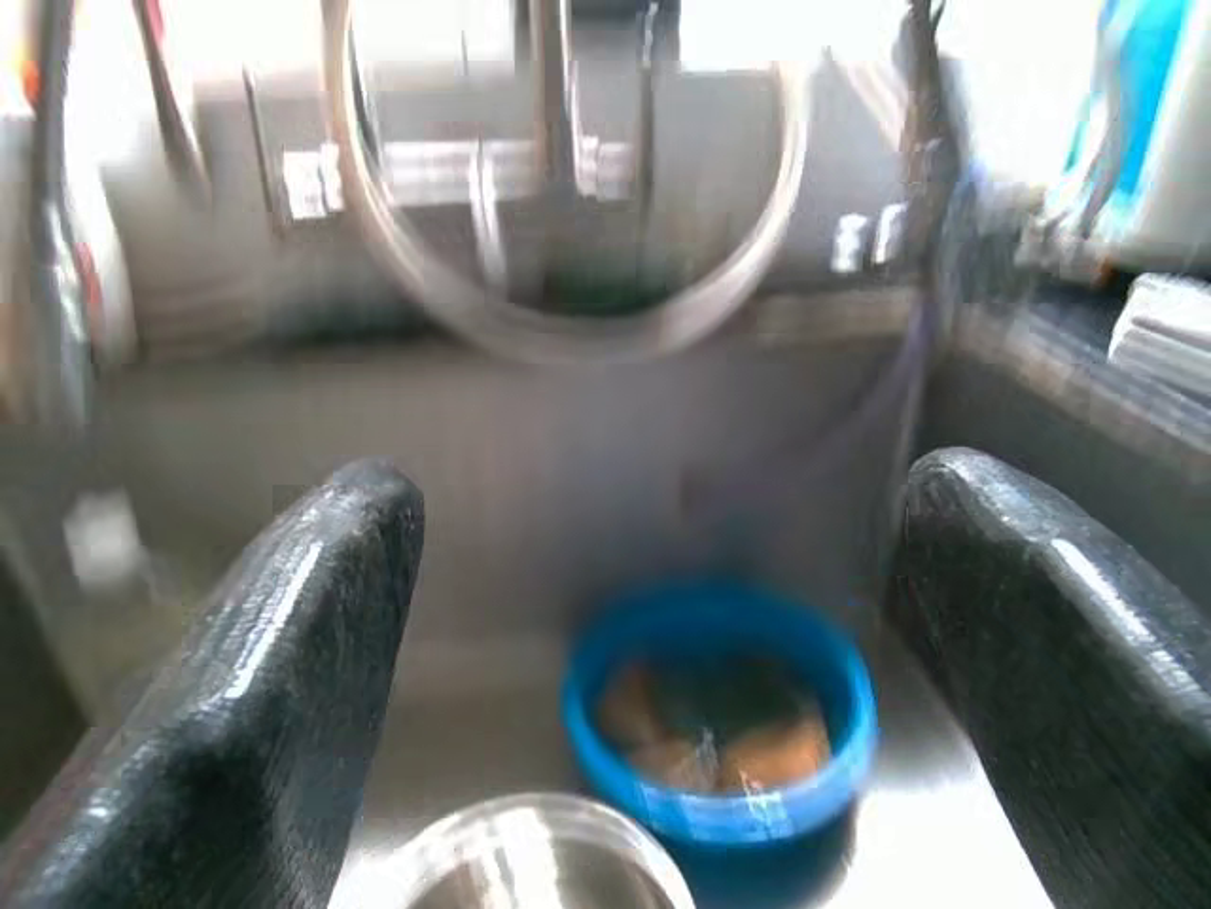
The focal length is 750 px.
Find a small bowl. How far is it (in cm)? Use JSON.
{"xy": [678, 620], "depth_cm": 45.0}
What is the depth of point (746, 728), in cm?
40.0
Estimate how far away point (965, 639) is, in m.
0.084
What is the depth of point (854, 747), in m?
0.362
